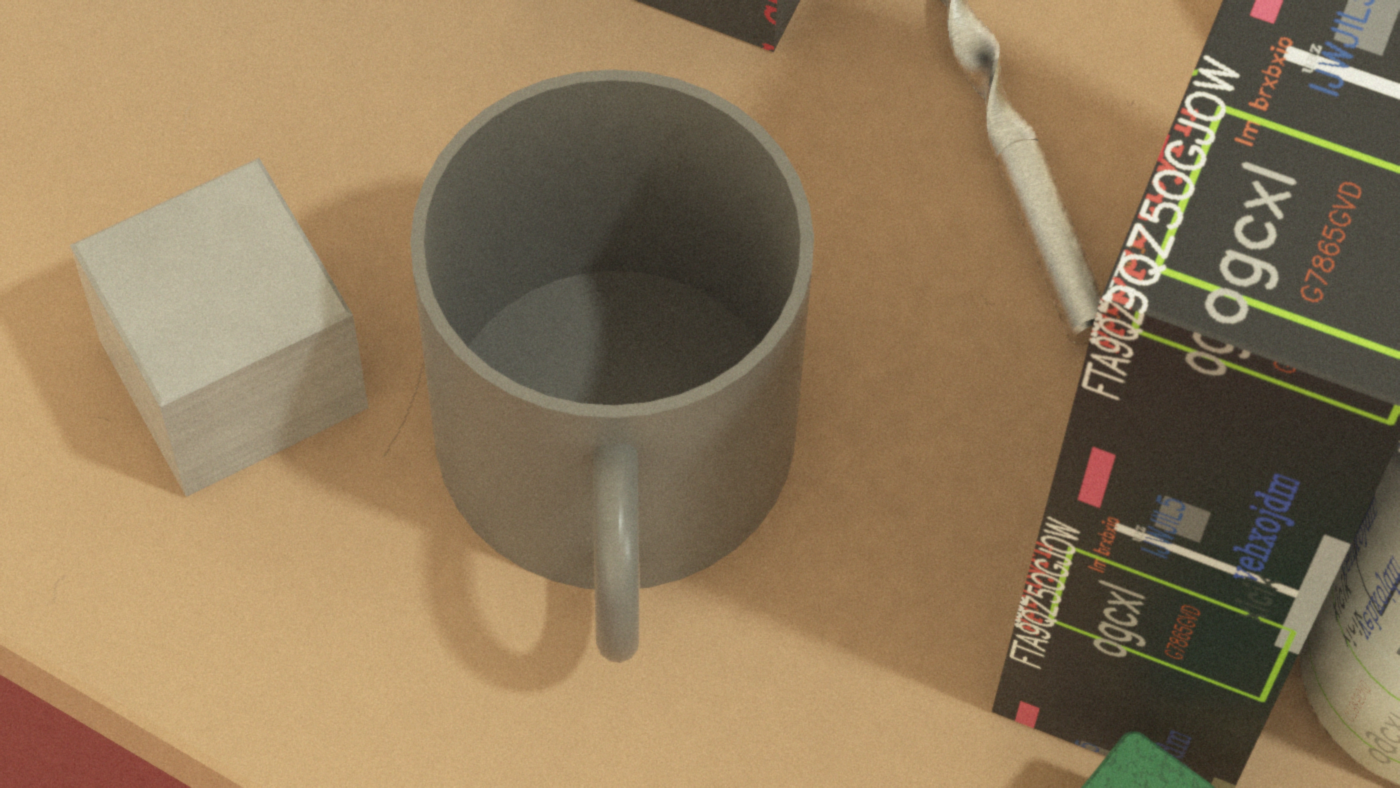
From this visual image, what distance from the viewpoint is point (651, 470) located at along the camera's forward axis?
71.0cm

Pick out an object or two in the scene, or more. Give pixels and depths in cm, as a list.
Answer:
- block [222,325]: 74.1 cm

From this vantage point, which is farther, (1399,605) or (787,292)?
(787,292)

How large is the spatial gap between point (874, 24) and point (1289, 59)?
257 millimetres

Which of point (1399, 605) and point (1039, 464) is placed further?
point (1039, 464)

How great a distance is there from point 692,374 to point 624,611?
0.111 m

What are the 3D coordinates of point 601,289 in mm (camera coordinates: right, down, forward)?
(-25, -27, 801)

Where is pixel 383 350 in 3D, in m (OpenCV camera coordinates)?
(-0.080, -0.011, 0.796)

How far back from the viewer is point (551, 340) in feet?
2.603

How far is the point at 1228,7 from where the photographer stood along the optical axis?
23.75 inches

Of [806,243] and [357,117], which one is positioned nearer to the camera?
[806,243]

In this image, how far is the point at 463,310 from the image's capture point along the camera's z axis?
77.5cm

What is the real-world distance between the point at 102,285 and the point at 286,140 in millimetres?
95

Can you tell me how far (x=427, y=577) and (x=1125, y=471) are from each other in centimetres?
20.9

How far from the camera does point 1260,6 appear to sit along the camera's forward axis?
1.980 ft

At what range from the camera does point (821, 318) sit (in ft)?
2.632

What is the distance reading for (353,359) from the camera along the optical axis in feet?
2.501

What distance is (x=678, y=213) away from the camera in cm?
77.2
